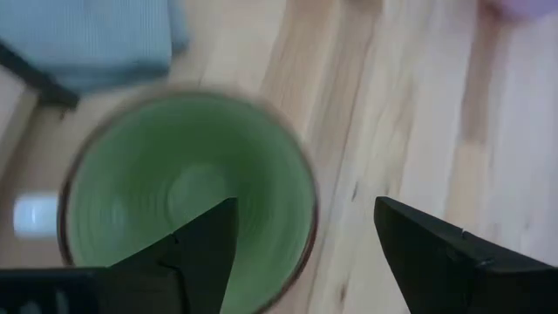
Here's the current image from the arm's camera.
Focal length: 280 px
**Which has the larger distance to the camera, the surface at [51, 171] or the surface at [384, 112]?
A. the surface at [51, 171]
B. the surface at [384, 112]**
B

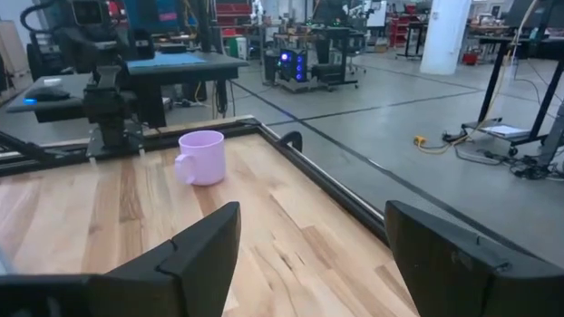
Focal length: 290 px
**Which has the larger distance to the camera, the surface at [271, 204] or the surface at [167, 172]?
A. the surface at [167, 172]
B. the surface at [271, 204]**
A

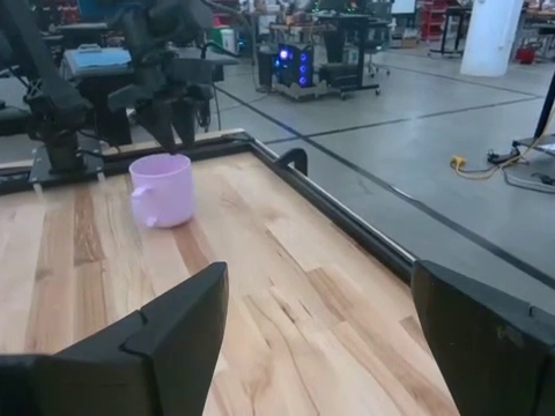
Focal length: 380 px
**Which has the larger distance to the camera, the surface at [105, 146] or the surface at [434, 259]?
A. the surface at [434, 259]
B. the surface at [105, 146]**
A

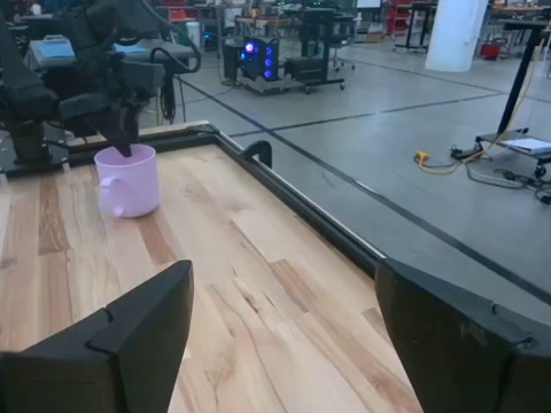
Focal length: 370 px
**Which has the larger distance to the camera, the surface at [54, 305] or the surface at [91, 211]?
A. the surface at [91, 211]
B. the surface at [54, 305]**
A

